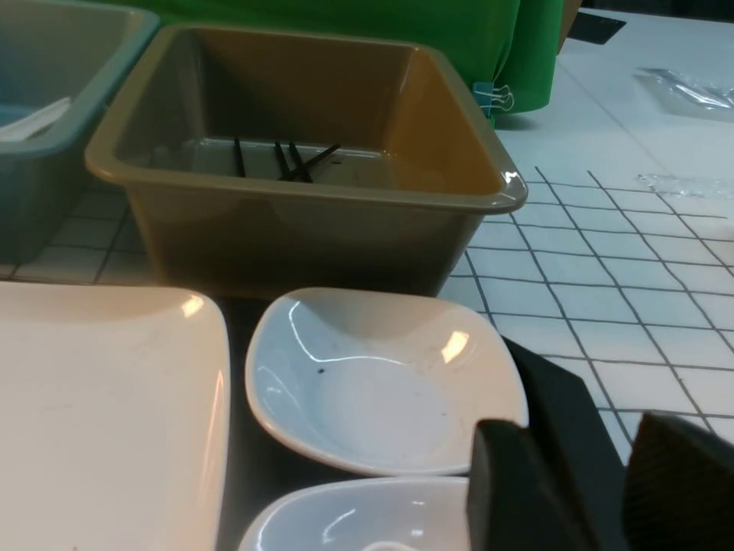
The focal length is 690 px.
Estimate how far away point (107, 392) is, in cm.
33.9
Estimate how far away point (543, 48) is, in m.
0.684
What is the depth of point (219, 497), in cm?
28.2
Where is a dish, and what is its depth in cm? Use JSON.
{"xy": [378, 368], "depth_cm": 37.4}
